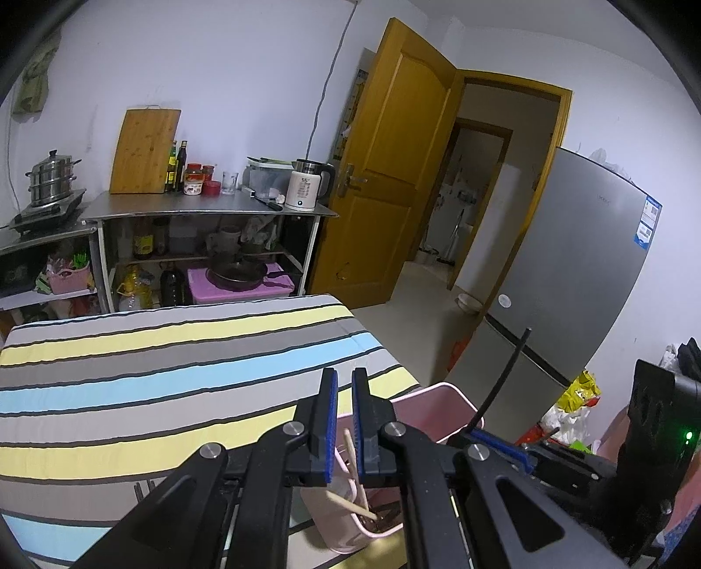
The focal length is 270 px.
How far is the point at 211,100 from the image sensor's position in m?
0.948

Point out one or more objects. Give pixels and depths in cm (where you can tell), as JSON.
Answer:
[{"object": "pale chopstick", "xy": [353, 461]}, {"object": "striped bed", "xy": [175, 372], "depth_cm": 32.0}, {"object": "pink bin", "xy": [443, 404], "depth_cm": 25.8}]

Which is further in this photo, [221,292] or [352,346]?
[221,292]

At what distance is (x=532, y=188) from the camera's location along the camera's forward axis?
2032 mm

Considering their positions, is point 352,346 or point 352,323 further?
point 352,323

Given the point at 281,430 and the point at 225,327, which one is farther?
the point at 225,327

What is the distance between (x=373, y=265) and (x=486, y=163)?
2.363 m

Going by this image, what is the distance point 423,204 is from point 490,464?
2023 millimetres

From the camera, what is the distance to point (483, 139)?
2495mm

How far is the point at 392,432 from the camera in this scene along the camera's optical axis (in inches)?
3.01

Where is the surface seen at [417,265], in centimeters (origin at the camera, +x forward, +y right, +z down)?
(340.9, 91.4, -52.3)

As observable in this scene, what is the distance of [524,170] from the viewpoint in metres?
2.039

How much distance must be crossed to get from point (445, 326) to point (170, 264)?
6.906 feet

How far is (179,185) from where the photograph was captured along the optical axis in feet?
3.548

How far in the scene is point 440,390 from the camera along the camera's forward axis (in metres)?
0.255

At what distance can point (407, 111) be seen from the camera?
1258 mm

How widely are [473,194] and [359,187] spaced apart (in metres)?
2.804

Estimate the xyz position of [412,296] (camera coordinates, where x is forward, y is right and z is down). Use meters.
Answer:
(2.542, 0.632, -0.091)
